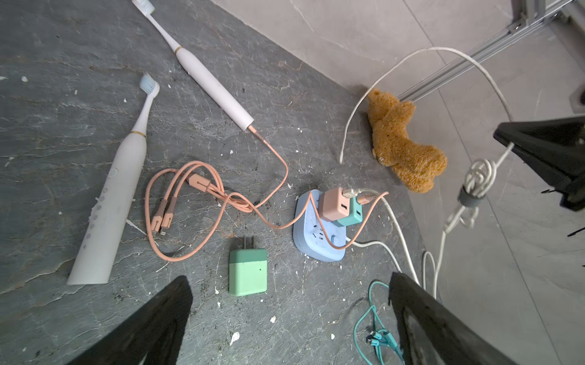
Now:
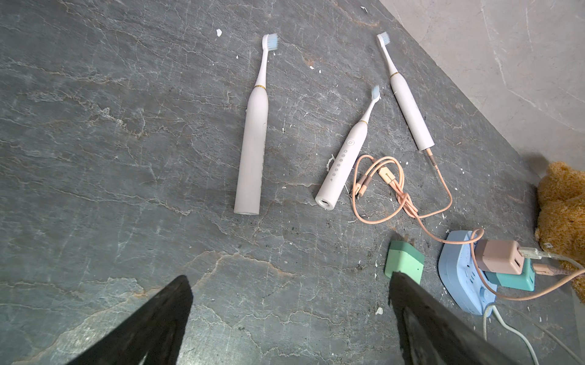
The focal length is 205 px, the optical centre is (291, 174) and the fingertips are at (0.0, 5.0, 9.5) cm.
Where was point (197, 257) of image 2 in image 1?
out of view
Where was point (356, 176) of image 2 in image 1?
[148, 209]
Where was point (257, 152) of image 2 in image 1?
out of view
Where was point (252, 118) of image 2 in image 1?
out of view
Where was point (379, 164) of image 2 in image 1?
[183, 175]
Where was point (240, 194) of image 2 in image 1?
out of view
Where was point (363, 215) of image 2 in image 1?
[180, 249]
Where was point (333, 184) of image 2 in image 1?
[90, 251]
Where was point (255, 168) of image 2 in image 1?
out of view
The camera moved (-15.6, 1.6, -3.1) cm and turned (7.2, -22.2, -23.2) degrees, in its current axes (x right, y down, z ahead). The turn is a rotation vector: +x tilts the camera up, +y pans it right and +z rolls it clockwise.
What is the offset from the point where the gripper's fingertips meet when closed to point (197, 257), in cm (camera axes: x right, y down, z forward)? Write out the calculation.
Match in image 1: out of view, so can't triangulate
Depth by eye ≈ 18.8 cm
Right of the camera ≈ -8.7 cm
Down from the camera ≈ 7.2 cm
From the fingertips = (right, down, depth) - fingertips = (-8.7, 7.2, 18.8) - (0.0, 5.0, 9.5) = (-8.7, 2.2, 9.3) cm
Is that point where the fingertips would close? no
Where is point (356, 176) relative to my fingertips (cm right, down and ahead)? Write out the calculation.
Match in image 1: (148, 209)
Lens distortion: small
Corrected for the turn = (148, 209) rotated by (-7.2, 22.2, 23.2) degrees = (236, 191)
Parallax in x = 236 - 356 = -120 px
Pixels from centre = 236 - 291 = -55 px
Depth = (focal length × move right - pixels from centre × move ahead) / parallax = (205 × (-15.6) - (-55) × (-3.1)) / (-120) = (-3198 - 170.5) / (-120) = -3368.5 / (-120) = 28.1 cm
Right of the camera = (x - centre x) × depth / focal length = (356 - 291) × 28.1 / 205 = 8.9 cm
Down from the camera = (y - centre y) × depth / focal length = (176 - 174) × 28.1 / 205 = 0.3 cm
From the fingertips = (right, down, depth) - fingertips = (8.9, 0.3, 28.1) - (0.0, 5.0, 9.5) = (8.9, -4.7, 18.6) cm
Is that point where the fingertips would close? no
